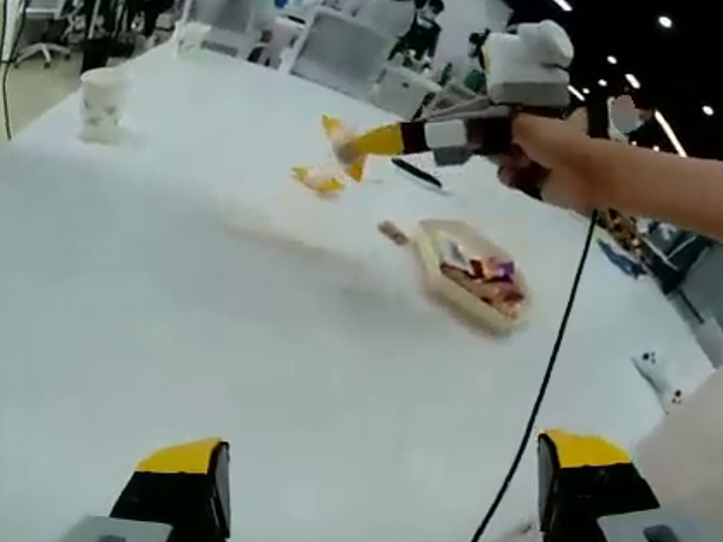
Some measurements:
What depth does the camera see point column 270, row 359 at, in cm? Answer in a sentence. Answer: The image puts point column 270, row 359 at a depth of 27.7 centimetres.
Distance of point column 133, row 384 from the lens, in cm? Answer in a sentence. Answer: The distance from the camera to point column 133, row 384 is 20.6 centimetres.
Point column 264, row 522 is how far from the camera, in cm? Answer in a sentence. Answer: Point column 264, row 522 has a depth from the camera of 18.1 centimetres.
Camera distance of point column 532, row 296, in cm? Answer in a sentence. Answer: In this image, the depth of point column 532, row 296 is roughly 58.6 centimetres.
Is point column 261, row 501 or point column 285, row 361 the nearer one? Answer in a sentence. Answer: When point column 261, row 501 and point column 285, row 361 are compared by distance to the camera, the closer is point column 261, row 501.
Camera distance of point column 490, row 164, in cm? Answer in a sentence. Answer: The scene depth at point column 490, row 164 is 128.7 centimetres.
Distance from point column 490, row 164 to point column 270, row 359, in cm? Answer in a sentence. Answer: Between point column 270, row 359 and point column 490, row 164, the distance is 124.8 centimetres.
